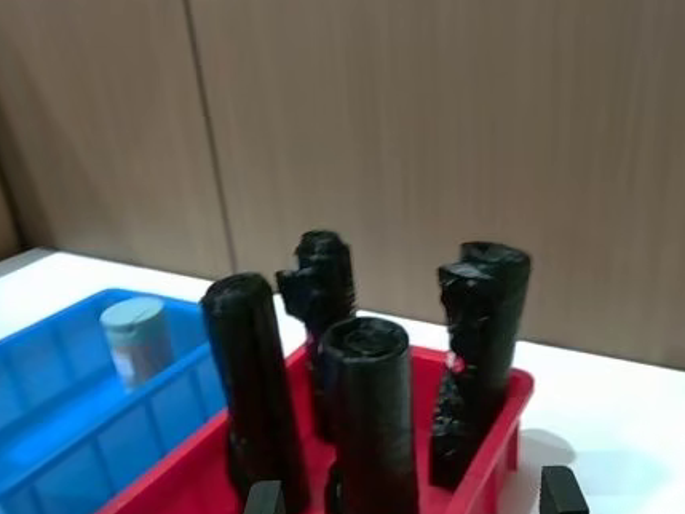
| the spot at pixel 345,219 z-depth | 669 millimeters |
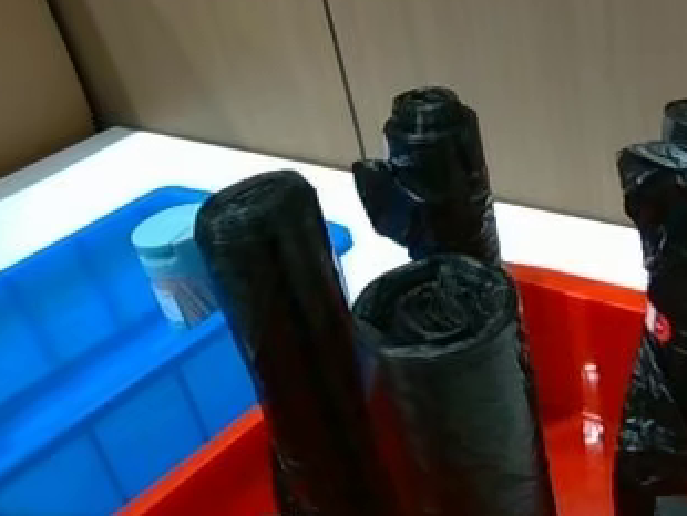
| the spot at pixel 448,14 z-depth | 575 millimeters |
